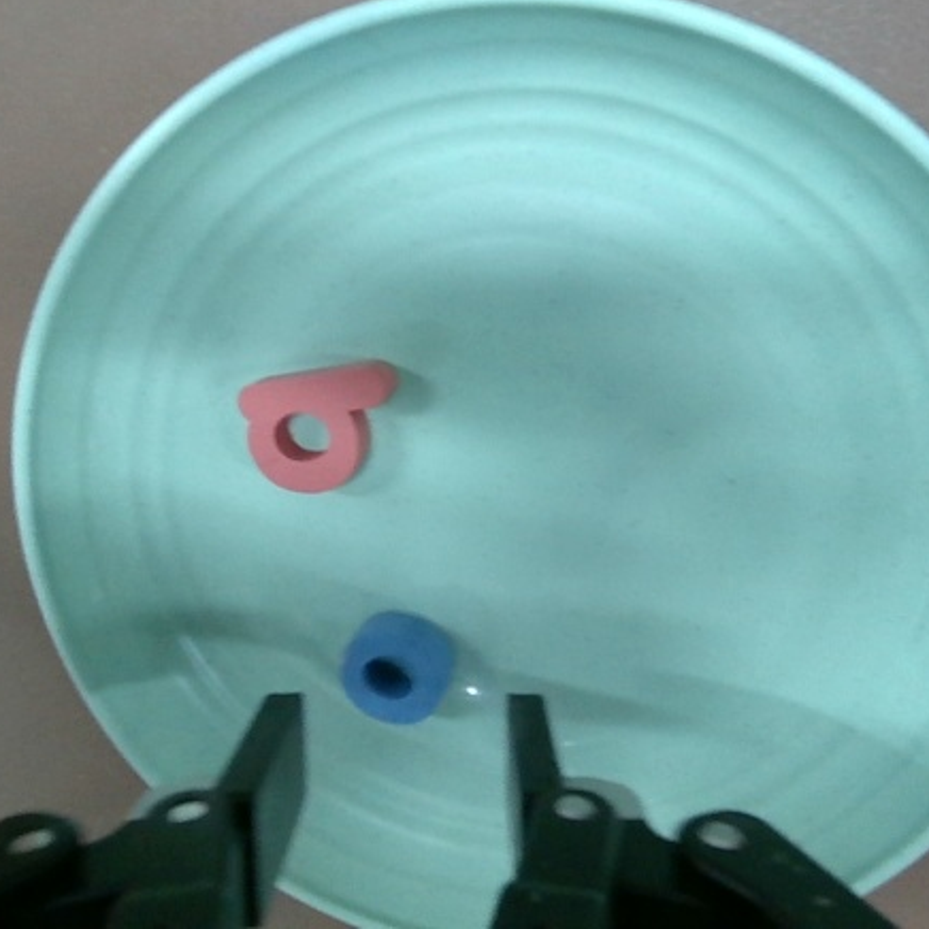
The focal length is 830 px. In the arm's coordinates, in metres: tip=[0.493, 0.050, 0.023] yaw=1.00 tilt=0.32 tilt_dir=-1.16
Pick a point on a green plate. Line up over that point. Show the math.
Green plate: pixel (725, 476)
Spot straight below the gripper: (420, 685)
Error right in the picture ≈ 0.061 m
Error up in the picture ≈ 0.047 m
Picture right, in the arm's axes = (cos(yaw), sin(yaw)) = (cos(1.00), sin(1.00)) = (0.540, 0.841)
Picture up, in the arm's axes = (-sin(yaw), cos(yaw)) = (-0.841, 0.540)
Move = error right × picture right + error up × picture up = 0.061 × (0.540, 0.841) + 0.047 × (-0.841, 0.540) = (-0.007, 0.077) m
Goal = tip + move = (0.493, 0.050) + (-0.007, 0.077) = (0.486, 0.127) m
Length of the move = √((-0.007)² + 0.077²) = 0.077 m
Lined up already (within 0.02 m)? 0.077 ≥ 0.02, so no
